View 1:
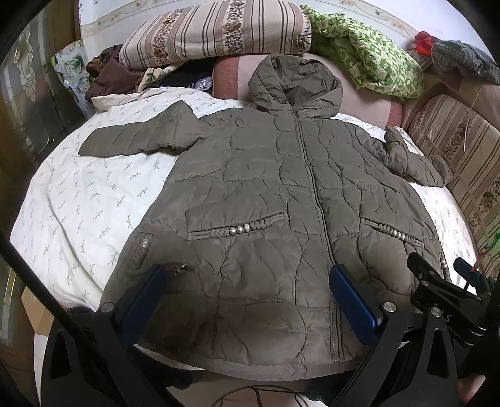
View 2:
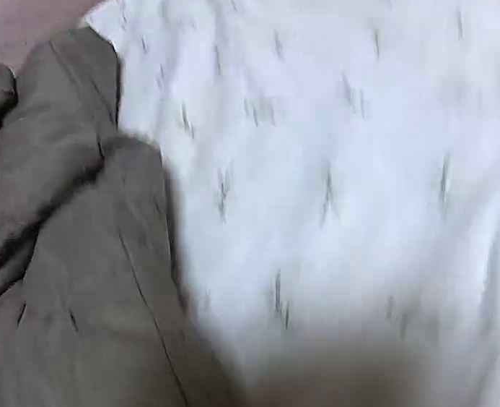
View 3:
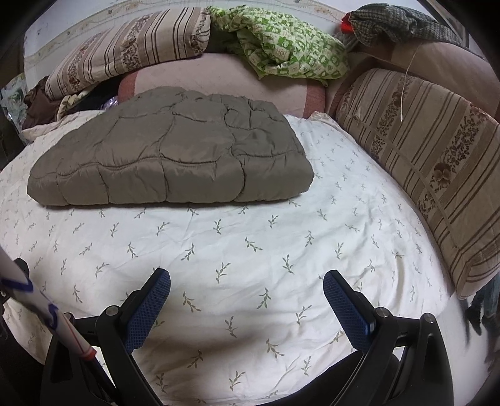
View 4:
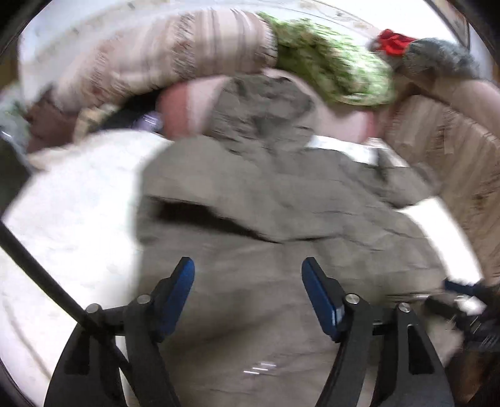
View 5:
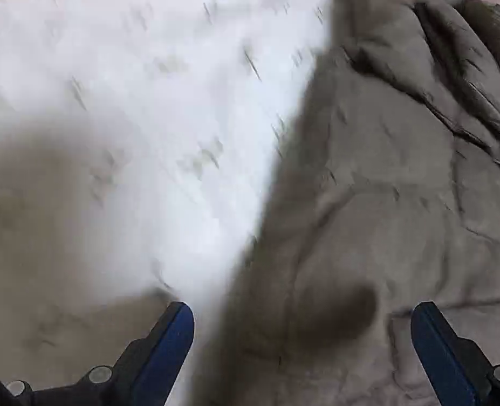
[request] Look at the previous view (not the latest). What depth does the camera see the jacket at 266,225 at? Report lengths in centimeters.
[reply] 27.9 cm
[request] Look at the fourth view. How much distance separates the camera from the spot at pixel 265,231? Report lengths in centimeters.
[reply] 27.1 cm
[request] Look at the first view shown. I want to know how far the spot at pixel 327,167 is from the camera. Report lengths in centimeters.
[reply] 35.8 cm
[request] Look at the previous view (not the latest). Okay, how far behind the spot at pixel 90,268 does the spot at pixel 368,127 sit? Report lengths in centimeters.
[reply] 39.6 cm
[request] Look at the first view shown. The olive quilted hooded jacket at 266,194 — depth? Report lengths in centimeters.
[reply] 28.8 cm
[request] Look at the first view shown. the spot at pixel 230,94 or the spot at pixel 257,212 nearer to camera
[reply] The spot at pixel 257,212
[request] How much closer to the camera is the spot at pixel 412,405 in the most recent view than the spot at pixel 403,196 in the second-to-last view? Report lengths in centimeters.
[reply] 19.3 cm
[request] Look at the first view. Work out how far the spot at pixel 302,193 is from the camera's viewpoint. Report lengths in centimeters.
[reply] 29.8 cm
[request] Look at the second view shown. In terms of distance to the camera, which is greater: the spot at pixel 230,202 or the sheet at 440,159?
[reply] The spot at pixel 230,202
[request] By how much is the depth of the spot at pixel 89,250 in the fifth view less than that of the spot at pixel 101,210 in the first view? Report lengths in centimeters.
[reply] 15.4 cm
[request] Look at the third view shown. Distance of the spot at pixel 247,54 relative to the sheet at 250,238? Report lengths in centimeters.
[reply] 62.5 cm
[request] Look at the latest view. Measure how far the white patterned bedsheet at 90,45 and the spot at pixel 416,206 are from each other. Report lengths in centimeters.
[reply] 20.1 cm
